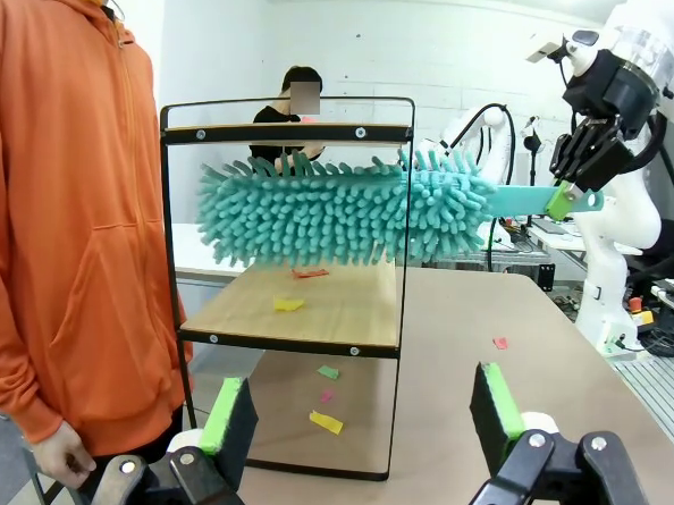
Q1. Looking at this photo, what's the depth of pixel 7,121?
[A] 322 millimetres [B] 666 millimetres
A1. A

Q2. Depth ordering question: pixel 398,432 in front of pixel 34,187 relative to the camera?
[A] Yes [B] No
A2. B

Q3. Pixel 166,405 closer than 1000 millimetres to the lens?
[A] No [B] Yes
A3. B

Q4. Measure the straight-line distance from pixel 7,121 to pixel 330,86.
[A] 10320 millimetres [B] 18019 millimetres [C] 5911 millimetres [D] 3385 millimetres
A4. D

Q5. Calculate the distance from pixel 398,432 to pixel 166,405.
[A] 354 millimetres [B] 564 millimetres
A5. A

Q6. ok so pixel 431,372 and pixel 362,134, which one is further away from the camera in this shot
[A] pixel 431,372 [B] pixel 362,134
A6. A

